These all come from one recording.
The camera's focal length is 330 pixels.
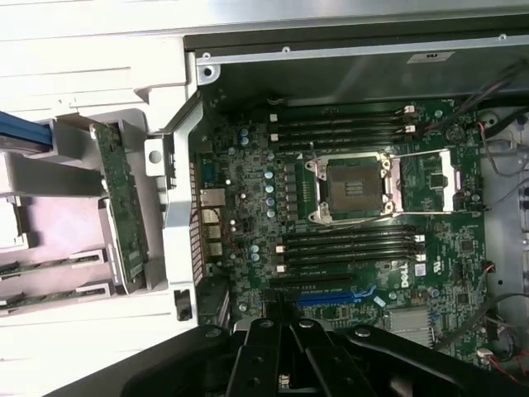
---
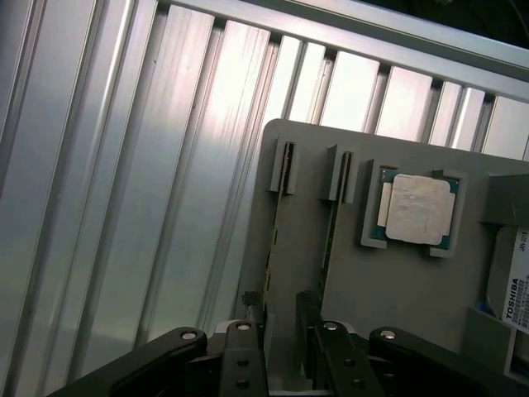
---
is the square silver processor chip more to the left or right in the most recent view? right
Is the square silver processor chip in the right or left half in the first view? right
